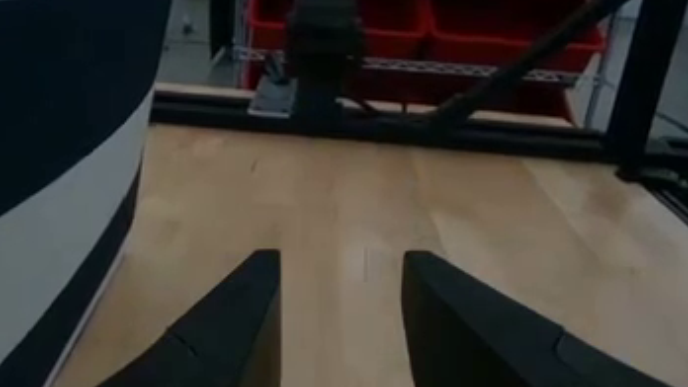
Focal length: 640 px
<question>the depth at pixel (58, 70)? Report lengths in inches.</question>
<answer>8.3 inches</answer>
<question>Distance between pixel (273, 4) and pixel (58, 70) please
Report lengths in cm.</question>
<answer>100.2 centimeters</answer>
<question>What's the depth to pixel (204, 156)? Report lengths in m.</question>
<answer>0.658 meters</answer>
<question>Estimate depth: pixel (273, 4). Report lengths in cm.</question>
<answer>116.4 centimeters</answer>
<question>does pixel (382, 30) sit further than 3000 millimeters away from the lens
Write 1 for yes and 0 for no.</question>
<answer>0</answer>
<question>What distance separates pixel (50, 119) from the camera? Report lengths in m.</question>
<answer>0.214 meters</answer>
